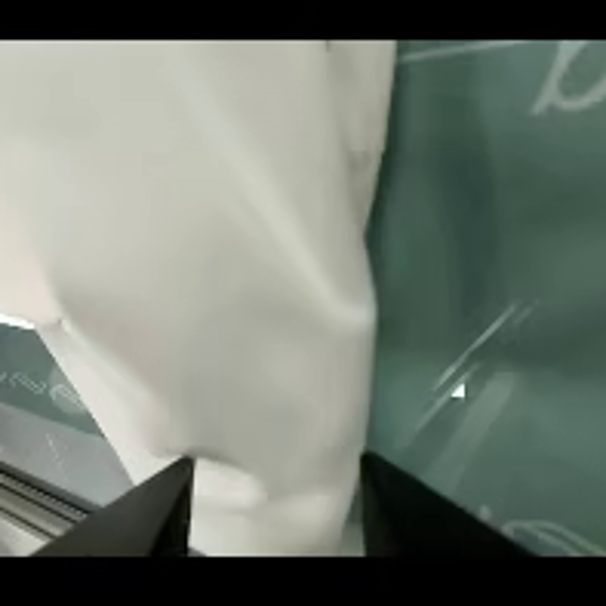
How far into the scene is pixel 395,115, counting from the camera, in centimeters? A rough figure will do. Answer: 16 centimeters
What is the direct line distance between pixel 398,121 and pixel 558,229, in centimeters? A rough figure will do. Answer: 4 centimeters
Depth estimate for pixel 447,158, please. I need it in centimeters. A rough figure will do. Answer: 15 centimeters
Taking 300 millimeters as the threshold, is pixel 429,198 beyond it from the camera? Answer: No
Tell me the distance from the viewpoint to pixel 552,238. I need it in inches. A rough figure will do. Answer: 6 inches
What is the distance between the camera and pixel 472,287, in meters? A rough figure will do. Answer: 0.16 meters
